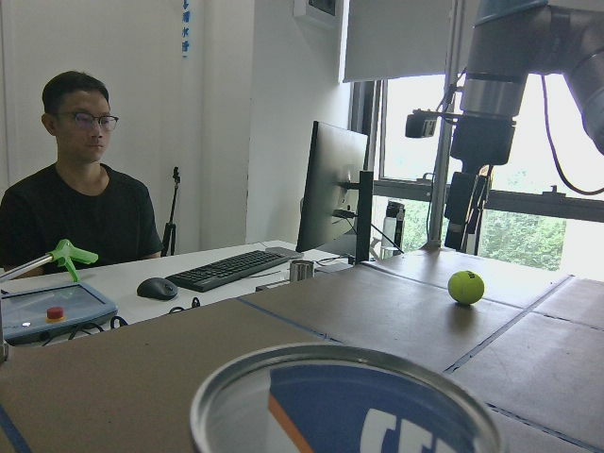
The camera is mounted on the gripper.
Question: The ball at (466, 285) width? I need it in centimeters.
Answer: The physical width of the ball at (466, 285) comes out to 6.5 centimeters.

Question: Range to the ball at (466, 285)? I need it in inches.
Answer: The ball at (466, 285) lies at roughly 32.9 inches from the camera.

